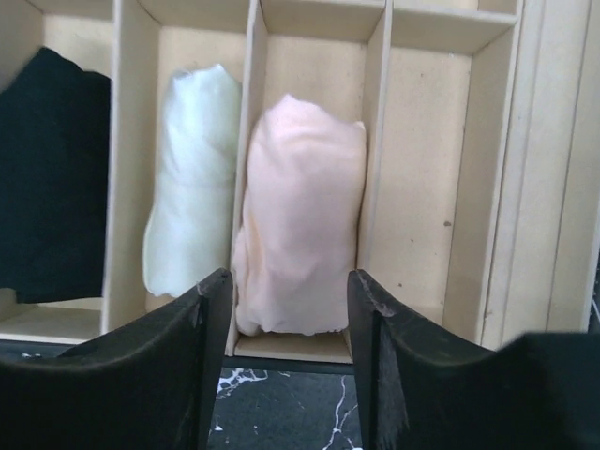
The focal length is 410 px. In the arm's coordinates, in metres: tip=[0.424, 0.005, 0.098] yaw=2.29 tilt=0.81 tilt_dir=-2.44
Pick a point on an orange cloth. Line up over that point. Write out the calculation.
Orange cloth: at (292, 260)
Where the gripper would land: (289, 266)
Gap right in the picture ≈ 0.002 m
Gap up in the picture ≈ 0.002 m
Picture right, in the arm's axes = (cos(yaw), sin(yaw)) = (cos(2.29), sin(2.29)) = (-0.659, 0.752)
Picture up, in the arm's axes = (-sin(yaw), cos(yaw)) = (-0.752, -0.659)
Move = gap right × picture right + gap up × picture up = 0.002 × (-0.659, 0.752) + 0.002 × (-0.752, -0.659) = (-0.003, 0.000) m
Goal = tip + move = (0.424, 0.005) + (-0.003, 0.000) = (0.421, 0.005) m
Distance to move = √((-0.003)² + 0.000²) = 0.003 m
Lined up to begin with (within 0.02 m)? 0.003 < 0.02, so yes
